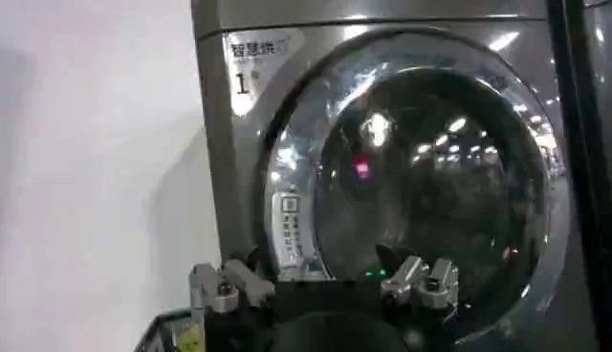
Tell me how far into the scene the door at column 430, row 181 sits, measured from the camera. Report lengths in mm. 580 mm
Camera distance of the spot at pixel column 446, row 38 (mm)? 535 mm
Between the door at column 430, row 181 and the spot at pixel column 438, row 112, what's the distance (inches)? 5 in
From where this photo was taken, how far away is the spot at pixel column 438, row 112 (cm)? 57 cm
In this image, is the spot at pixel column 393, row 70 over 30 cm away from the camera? yep
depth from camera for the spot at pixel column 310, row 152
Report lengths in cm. 50 cm
